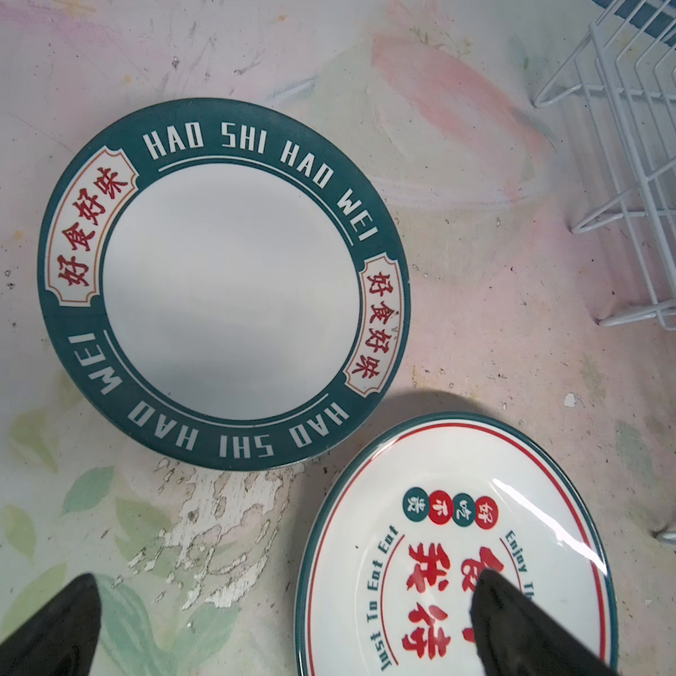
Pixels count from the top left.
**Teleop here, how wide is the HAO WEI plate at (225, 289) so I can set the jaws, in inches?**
approx. 7.1 inches

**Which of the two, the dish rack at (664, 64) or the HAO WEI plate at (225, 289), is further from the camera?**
the dish rack

